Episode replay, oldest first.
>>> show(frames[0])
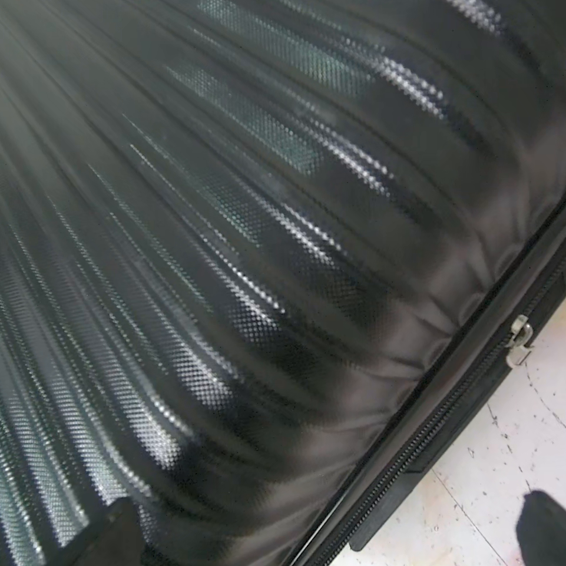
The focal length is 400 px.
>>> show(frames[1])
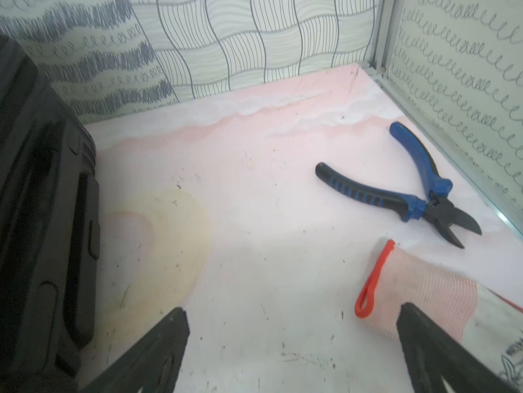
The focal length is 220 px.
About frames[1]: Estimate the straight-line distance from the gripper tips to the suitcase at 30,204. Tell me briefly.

The separation between the fingertips and the suitcase at 30,204 measures 21.5 cm.

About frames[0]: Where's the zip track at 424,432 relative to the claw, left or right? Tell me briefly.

Measured against the claw, the zip track at 424,432 lies right.

